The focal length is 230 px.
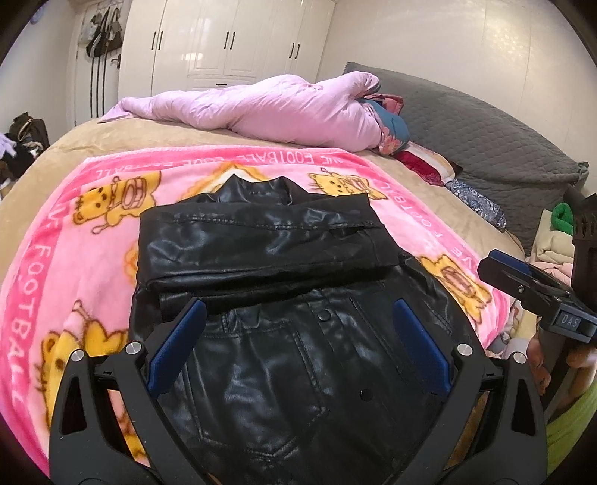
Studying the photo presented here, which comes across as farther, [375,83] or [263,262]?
[375,83]

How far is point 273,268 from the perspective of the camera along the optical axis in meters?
0.286

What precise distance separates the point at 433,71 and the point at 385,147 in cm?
102.4

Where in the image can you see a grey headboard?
(485, 126)

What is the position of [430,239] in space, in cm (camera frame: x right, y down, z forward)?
(32.4, 0.4, 49.8)

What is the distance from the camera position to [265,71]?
2.139 metres

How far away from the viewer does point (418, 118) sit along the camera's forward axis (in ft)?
4.185

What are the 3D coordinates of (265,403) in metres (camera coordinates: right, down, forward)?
(-0.030, 0.154, 0.173)

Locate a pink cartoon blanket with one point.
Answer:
[75, 238]

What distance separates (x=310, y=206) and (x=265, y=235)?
4.36 inches

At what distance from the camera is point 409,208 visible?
0.615m

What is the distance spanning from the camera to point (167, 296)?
0.225 m

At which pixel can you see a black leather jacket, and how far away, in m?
(269, 298), 0.282 m

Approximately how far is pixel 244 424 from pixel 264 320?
0.127m

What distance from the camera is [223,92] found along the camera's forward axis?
88.0 cm

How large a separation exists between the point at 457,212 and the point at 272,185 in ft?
2.419

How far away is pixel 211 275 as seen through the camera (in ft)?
0.831

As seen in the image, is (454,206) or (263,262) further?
(454,206)

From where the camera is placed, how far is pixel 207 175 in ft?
1.661

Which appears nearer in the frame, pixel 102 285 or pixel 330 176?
pixel 102 285
